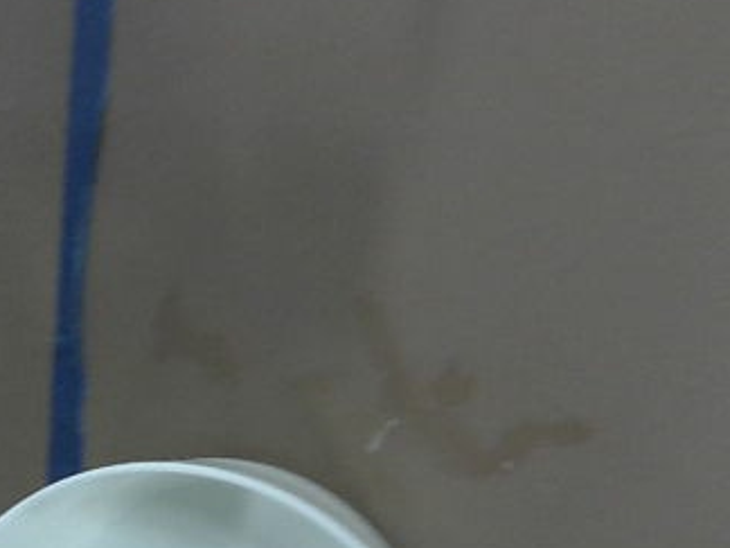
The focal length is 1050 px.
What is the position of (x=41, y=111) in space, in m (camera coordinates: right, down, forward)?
(-0.079, -0.040, 0.252)

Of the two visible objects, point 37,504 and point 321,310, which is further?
point 321,310

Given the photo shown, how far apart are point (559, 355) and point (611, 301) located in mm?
16

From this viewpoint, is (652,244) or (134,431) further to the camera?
(134,431)

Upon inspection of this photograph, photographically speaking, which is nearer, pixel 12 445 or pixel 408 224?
pixel 408 224

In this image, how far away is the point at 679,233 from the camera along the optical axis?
0.234m

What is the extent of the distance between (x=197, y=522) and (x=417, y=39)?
125 millimetres

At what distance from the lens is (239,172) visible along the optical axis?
24.6 cm

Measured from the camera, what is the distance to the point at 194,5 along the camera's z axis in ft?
0.800

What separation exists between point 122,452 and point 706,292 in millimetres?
141

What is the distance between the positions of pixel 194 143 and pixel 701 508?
14.1 cm

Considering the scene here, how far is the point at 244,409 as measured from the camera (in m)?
0.252

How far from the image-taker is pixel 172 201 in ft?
0.818

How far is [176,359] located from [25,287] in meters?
0.043

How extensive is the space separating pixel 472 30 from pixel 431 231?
0.044m

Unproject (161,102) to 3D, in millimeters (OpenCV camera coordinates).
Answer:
(-48, -41, 247)

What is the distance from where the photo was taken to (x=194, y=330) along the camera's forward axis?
252 millimetres

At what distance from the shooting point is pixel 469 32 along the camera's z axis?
0.236 metres

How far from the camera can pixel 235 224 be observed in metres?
0.248

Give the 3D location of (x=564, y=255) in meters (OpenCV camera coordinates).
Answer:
(0.043, -0.004, 0.238)

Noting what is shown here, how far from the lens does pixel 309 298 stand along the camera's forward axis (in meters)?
0.247
